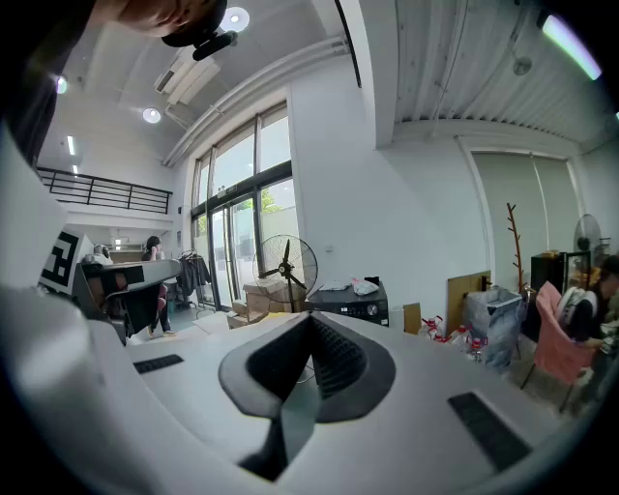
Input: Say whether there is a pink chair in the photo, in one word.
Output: Yes
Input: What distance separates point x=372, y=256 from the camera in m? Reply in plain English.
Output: The depth of point x=372, y=256 is 1.79 metres.
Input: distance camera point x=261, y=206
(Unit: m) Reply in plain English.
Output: Point x=261, y=206 sits 2.92 metres from the camera.
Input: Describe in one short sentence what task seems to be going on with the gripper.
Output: The gripper is being held or moved around a room, with nothing clearly grasped.
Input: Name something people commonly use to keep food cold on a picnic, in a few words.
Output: a cooler with ice packs
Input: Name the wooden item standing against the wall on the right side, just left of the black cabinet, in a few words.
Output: a coat rack
